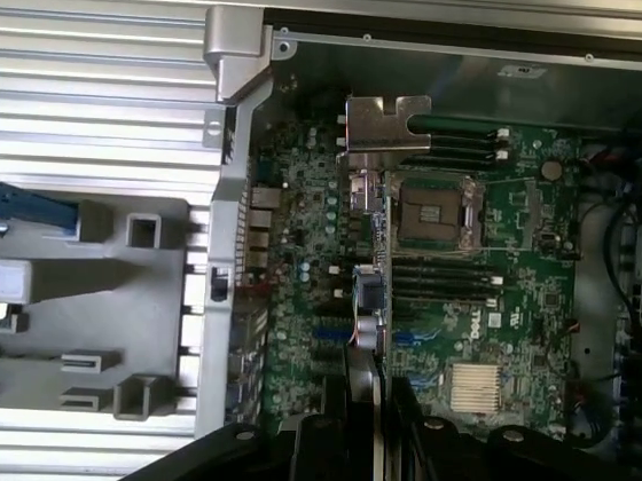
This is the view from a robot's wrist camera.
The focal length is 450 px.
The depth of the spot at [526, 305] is 41 centimeters.
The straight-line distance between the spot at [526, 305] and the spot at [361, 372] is 33 centimeters.
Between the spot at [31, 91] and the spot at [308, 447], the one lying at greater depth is the spot at [31, 91].
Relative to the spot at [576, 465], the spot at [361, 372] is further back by 5 centimeters.
